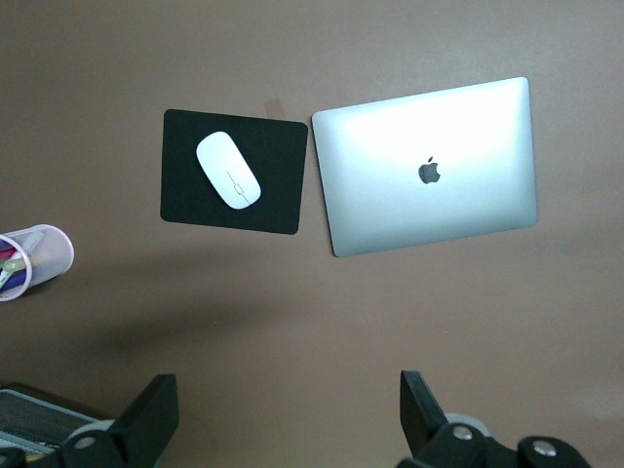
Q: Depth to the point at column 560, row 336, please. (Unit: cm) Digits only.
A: 59.0
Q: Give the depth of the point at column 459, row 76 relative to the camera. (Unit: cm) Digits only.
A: 52.2
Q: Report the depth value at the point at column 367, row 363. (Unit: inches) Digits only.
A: 23.7
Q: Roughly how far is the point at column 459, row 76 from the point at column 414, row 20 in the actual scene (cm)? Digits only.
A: 9.7
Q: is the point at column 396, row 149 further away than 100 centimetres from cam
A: no
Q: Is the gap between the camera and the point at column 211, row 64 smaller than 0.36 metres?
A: no
